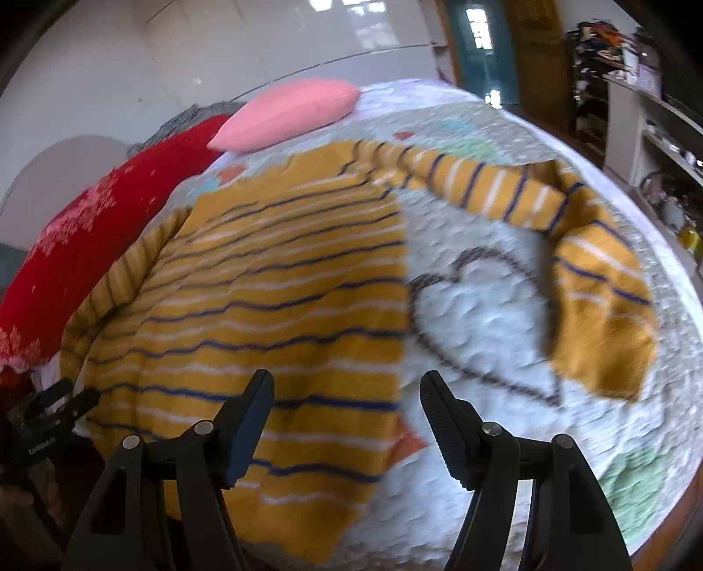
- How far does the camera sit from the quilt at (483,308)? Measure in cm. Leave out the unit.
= 19.1
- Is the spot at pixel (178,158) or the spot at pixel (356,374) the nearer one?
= spot at pixel (356,374)
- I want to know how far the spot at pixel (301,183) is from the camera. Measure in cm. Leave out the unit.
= 37.7
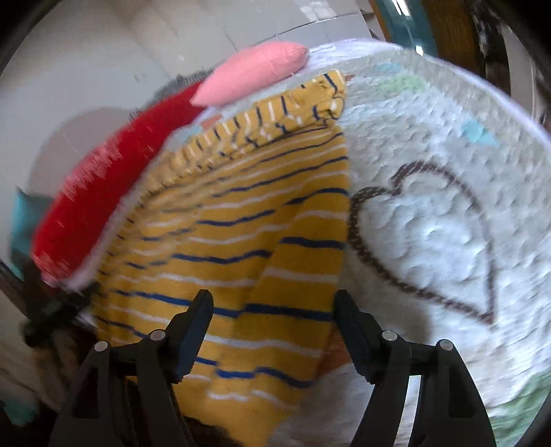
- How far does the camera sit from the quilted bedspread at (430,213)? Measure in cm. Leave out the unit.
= 10.5
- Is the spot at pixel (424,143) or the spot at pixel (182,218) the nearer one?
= spot at pixel (424,143)
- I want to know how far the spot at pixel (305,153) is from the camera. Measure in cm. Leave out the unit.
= 18.9
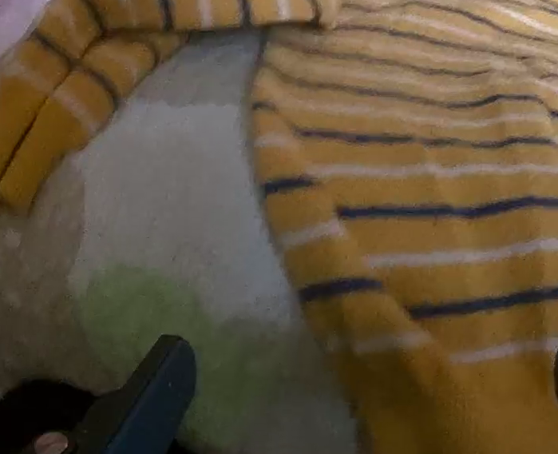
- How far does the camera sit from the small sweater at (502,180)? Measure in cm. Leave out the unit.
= 18.9
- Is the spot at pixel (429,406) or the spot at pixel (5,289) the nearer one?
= spot at pixel (429,406)
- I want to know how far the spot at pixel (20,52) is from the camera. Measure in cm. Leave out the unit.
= 20.2
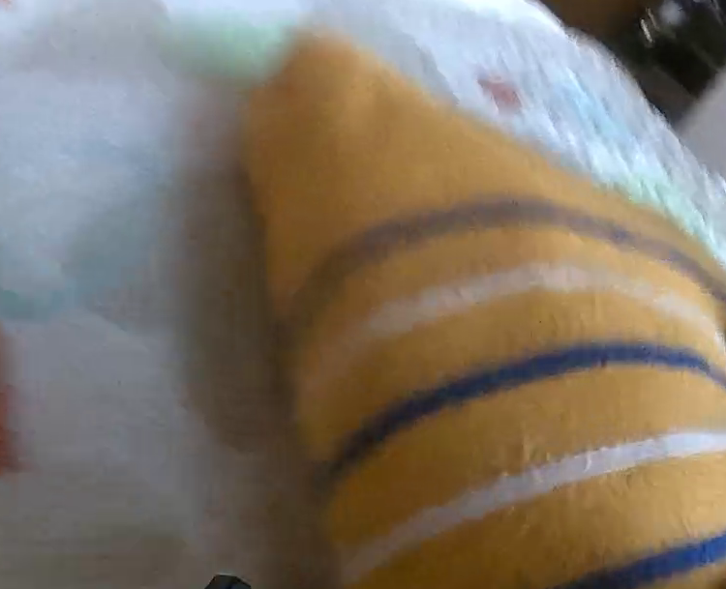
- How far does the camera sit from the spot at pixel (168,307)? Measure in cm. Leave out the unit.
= 17.7
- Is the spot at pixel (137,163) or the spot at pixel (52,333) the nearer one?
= spot at pixel (52,333)
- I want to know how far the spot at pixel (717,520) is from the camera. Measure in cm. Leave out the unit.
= 8.7
